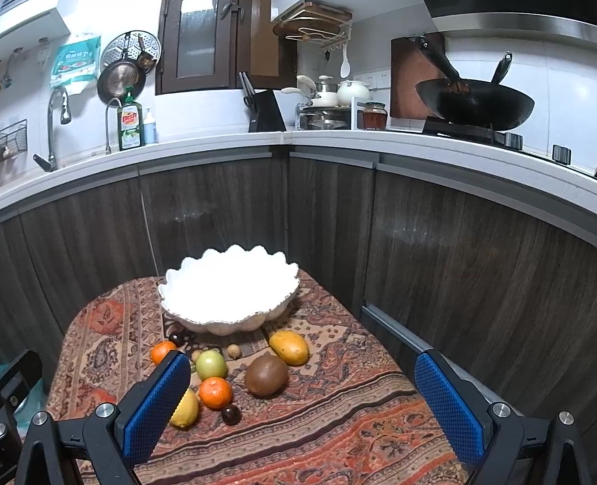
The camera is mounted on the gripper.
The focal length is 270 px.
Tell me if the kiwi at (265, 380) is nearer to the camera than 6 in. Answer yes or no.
no

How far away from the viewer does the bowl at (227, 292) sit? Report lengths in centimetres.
around 57.6 cm

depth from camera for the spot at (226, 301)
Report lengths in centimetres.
around 54.9 cm

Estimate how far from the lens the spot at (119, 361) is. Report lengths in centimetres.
around 37.1 cm

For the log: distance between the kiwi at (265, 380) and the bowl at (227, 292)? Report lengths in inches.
around 11.3 in

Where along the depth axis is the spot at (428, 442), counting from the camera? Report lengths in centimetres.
around 23.5 cm

